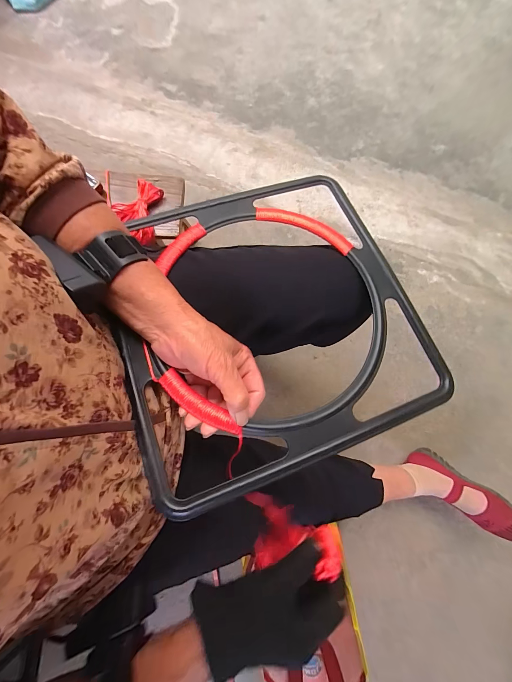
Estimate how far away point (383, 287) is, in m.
0.300
